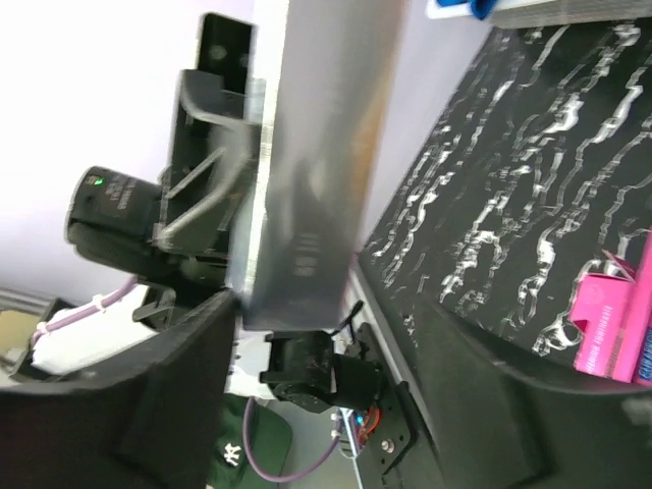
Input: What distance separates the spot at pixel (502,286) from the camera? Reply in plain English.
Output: Measured from the camera, the spot at pixel (502,286) is 15.3 in away.
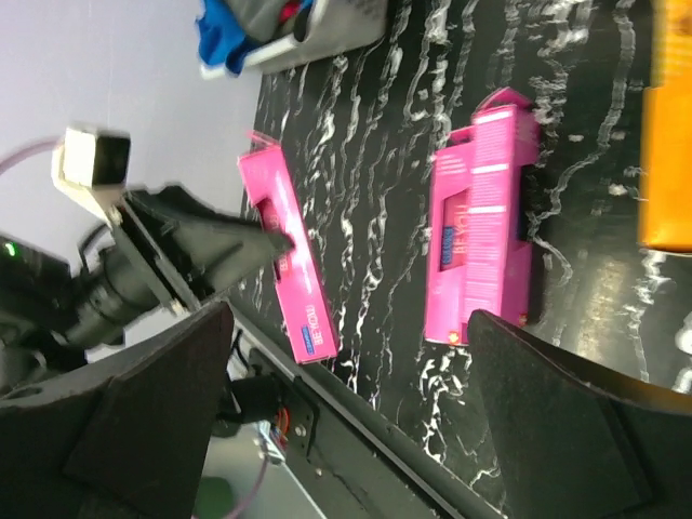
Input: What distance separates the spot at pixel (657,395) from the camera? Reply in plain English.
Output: Measured from the camera, the spot at pixel (657,395) is 2.9 in away.
